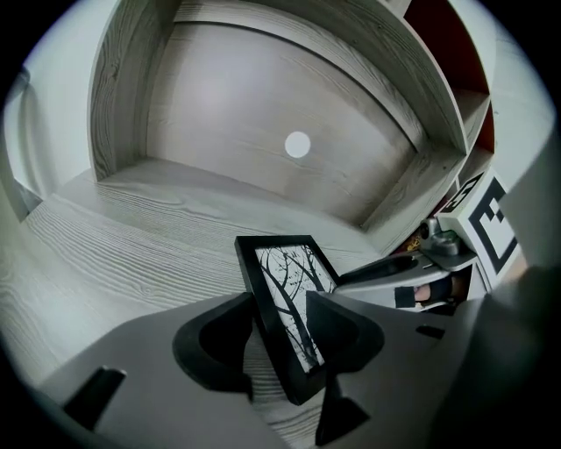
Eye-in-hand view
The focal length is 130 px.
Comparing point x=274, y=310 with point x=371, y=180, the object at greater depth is point x=371, y=180.
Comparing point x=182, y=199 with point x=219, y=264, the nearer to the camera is point x=219, y=264.
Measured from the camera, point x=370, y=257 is twenty-seven centimetres away.
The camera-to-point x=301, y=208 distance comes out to twenty-nine centimetres.
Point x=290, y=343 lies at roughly eight centimetres from the camera.
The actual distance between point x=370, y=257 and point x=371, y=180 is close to twenty centimetres.
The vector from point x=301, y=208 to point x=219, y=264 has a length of twenty-two centimetres.
